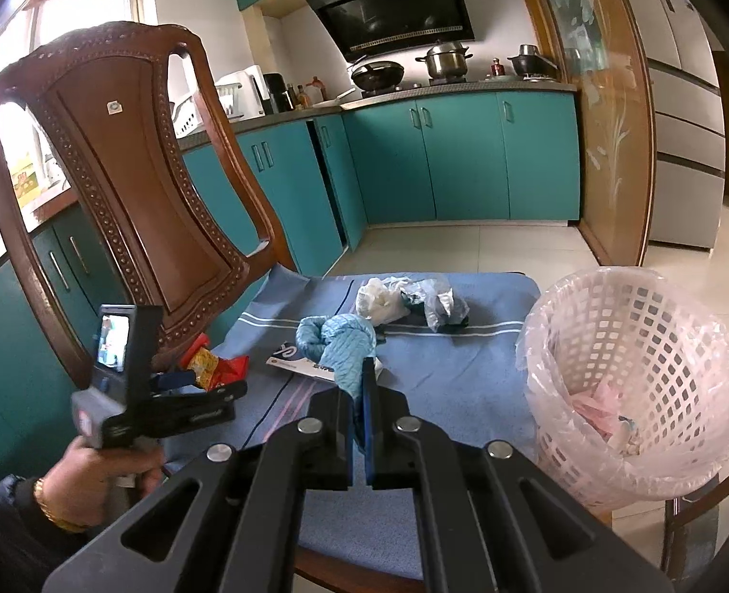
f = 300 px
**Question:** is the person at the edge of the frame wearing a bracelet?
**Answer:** Yes, there's a gold-coloured bracelet on their wrist.

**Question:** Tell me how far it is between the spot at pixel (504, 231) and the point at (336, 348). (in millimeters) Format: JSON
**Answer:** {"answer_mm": 1544}

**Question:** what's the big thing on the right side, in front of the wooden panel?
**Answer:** a white perforated waste basket with a clear liner

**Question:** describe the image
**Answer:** A black gripper holds a crumpled light blue item over a blue-covered seat with bits of litter on it, next to a plastic waste basket, in a kitchen with teal cabinets, while a hand at the left holds another black device.

